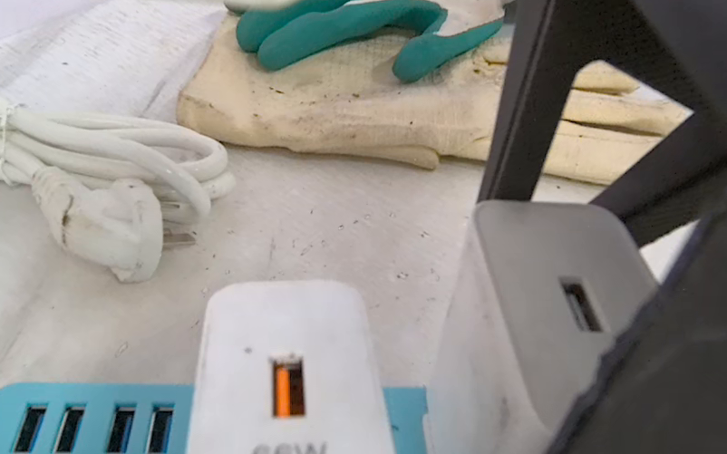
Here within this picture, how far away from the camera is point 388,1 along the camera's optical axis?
1.138 ft

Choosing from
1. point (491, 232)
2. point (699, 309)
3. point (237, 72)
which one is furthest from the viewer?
point (237, 72)

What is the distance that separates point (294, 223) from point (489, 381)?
15.4cm

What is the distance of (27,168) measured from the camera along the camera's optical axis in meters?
0.23

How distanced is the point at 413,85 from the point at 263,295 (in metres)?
0.24

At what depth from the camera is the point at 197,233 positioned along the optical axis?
241mm

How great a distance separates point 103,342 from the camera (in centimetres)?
20.0

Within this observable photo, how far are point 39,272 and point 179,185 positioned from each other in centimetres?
6.2

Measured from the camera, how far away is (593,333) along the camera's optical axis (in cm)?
10.6

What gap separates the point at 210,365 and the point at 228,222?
6.31 inches

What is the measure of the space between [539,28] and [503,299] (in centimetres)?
4.8

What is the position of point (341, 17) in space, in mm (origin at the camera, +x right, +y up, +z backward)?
(-14, 108, -335)

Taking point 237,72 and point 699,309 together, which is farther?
point 237,72

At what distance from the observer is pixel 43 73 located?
32.0 centimetres

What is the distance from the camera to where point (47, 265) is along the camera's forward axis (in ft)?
0.73

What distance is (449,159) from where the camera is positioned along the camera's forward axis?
0.30m

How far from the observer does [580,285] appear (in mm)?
115

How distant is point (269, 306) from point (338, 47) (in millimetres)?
273

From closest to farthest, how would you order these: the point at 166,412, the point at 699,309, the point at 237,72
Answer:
the point at 699,309 < the point at 166,412 < the point at 237,72

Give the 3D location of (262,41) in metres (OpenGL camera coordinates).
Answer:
(-0.057, 0.096, -0.331)

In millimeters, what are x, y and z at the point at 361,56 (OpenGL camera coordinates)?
(-3, 93, -355)

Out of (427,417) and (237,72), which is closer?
(427,417)
